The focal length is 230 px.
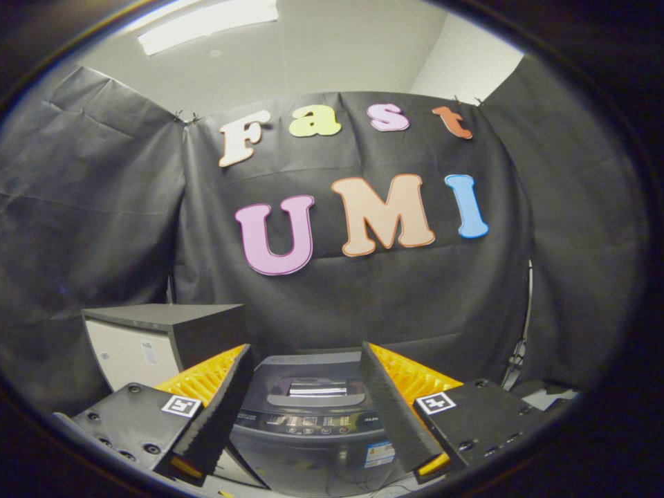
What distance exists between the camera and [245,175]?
791mm

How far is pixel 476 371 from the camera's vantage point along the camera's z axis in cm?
59.8

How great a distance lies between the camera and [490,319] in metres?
0.640

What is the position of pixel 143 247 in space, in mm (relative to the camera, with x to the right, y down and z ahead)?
(-710, -14, 642)

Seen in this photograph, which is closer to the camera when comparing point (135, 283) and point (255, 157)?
point (135, 283)

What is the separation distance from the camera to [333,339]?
0.656m

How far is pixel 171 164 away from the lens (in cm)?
81.8

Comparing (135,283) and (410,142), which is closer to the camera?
(135,283)

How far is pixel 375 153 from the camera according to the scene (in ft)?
2.557

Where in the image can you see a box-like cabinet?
[154, 339]

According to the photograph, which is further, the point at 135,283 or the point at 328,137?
the point at 328,137

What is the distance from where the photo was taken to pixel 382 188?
0.751 m

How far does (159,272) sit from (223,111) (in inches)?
38.42

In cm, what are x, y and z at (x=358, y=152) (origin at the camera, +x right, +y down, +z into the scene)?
(10.8, -42.1, 79.0)

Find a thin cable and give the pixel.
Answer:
(526, 325)

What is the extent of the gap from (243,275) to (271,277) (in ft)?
0.324

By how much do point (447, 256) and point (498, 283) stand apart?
0.257m

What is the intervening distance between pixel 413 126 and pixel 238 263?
0.963 m

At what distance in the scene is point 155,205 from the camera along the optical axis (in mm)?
737

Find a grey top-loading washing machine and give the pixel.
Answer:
(312, 422)
